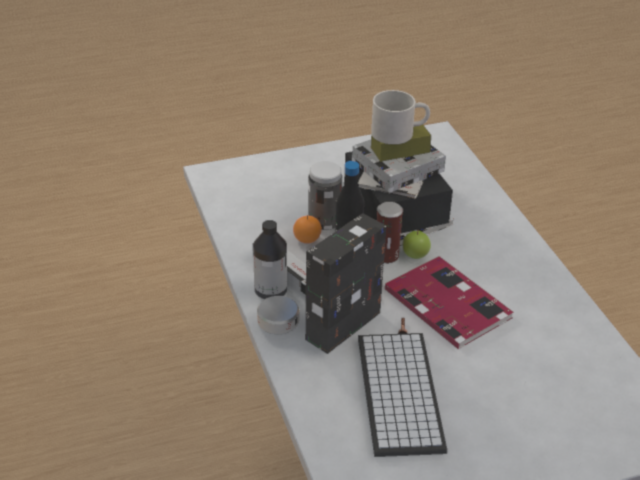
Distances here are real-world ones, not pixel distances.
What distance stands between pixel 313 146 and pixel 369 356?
76.9 cm

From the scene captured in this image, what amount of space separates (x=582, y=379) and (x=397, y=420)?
38.4 cm

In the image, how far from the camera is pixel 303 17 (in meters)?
4.756

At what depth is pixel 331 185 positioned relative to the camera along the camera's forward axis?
2.262 m

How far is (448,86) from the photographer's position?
168.51 inches

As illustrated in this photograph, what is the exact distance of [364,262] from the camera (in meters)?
1.981

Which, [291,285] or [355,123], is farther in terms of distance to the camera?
[355,123]

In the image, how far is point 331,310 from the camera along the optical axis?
6.445 feet

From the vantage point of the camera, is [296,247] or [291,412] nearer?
[291,412]

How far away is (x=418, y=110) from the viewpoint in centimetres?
412.7

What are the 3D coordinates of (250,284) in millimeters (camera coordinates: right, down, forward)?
(-147, 94, 2190)

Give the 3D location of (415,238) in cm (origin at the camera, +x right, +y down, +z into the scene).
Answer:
(20.6, -0.3, 223.2)

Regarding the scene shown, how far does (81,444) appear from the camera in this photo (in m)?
2.758

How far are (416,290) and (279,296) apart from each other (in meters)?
0.288

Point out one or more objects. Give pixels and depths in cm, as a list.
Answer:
- box (344, 282): 195.6 cm
- mug (395, 116): 219.6 cm

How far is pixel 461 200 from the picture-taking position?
243.9cm

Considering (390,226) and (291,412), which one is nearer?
(291,412)

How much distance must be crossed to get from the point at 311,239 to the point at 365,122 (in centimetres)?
184.4
